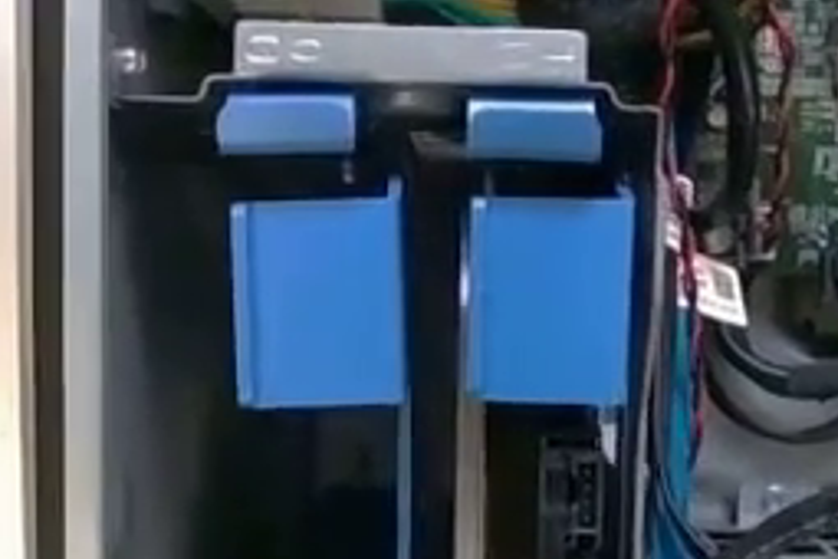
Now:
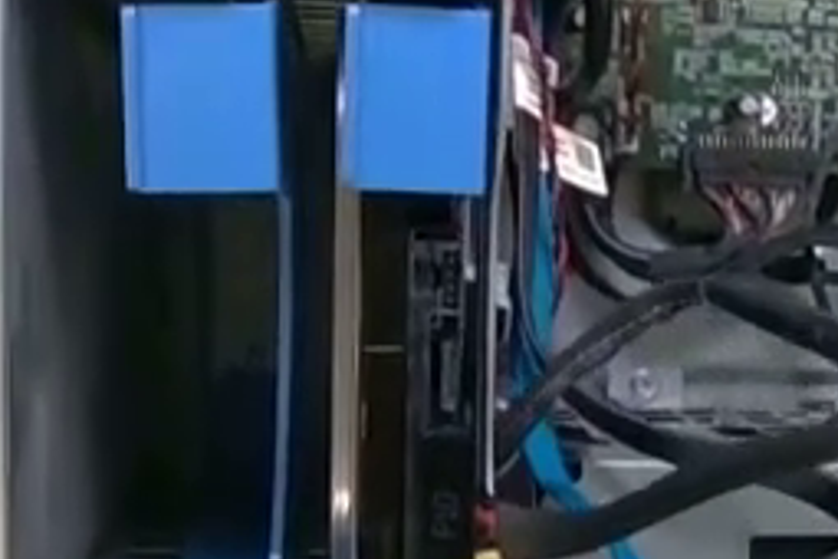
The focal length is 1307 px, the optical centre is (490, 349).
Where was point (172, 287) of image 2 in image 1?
hidden
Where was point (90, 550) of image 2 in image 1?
out of view
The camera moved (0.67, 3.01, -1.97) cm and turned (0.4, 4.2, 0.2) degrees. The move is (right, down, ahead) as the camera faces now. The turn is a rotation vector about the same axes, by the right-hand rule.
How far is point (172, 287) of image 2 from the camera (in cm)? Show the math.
Same point in image 1: hidden, so can't triangulate
Estimated depth ≈ 32.1 cm
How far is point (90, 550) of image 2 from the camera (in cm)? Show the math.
Same point in image 1: out of view, so can't triangulate
Estimated depth ≈ 24.2 cm
